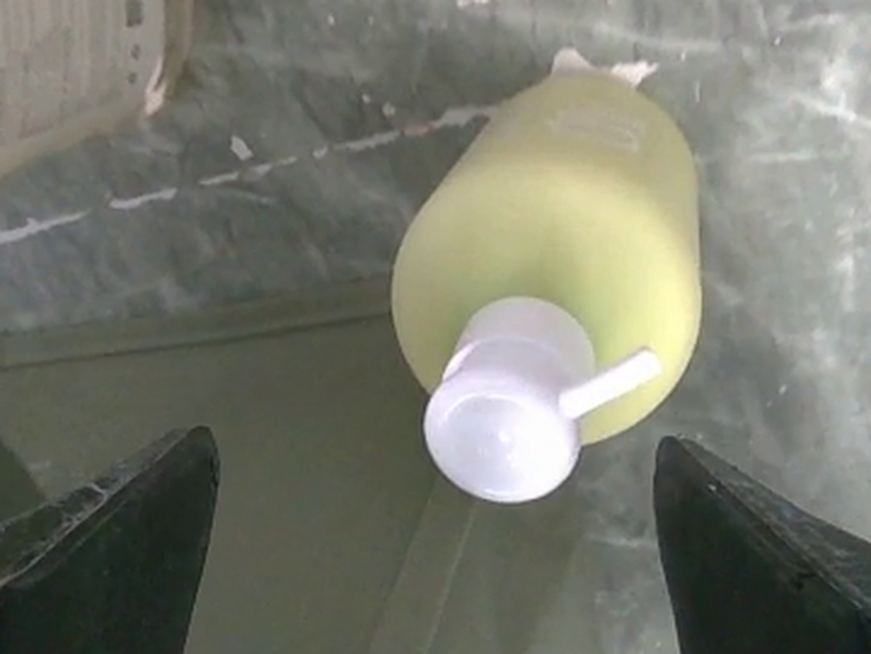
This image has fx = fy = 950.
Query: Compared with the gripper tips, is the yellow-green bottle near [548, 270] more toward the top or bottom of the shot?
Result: top
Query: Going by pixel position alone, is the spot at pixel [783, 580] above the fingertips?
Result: no
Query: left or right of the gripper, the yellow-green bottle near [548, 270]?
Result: right
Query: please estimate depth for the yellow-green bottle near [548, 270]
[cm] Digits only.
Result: 21.2
